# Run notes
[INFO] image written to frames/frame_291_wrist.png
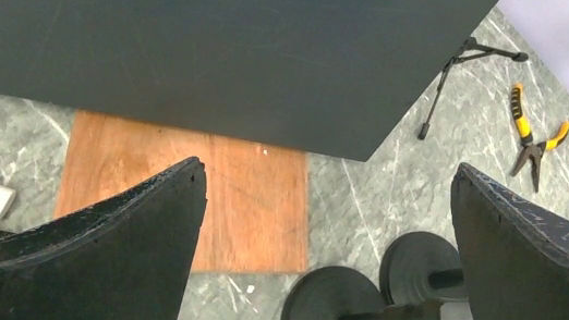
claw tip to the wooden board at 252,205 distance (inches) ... 12.6
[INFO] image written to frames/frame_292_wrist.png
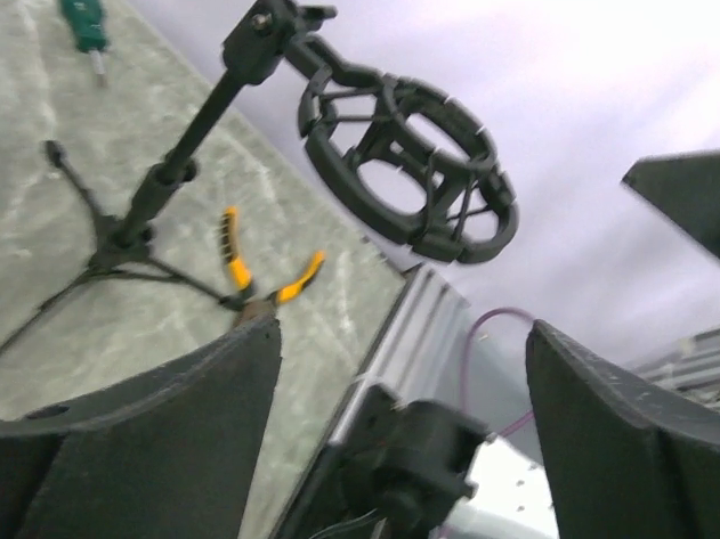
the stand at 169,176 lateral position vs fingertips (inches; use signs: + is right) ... -5.5
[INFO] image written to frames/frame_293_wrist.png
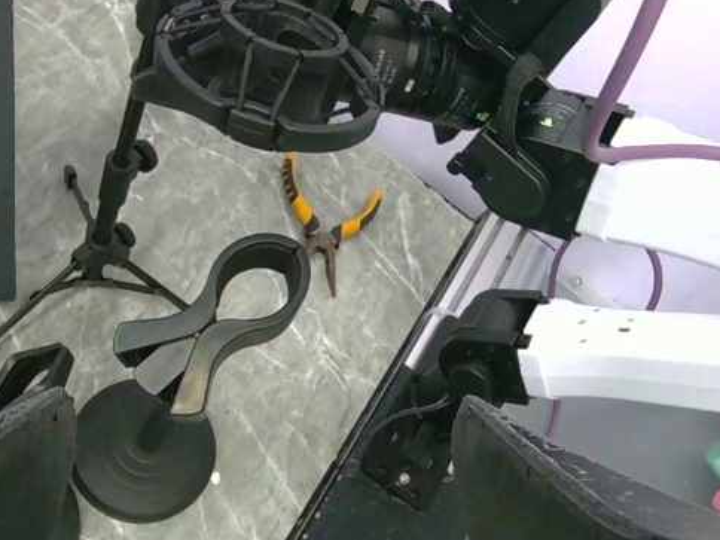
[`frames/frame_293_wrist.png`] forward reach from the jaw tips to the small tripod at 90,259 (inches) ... 10.6
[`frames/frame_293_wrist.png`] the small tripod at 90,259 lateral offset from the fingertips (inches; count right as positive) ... -5.9
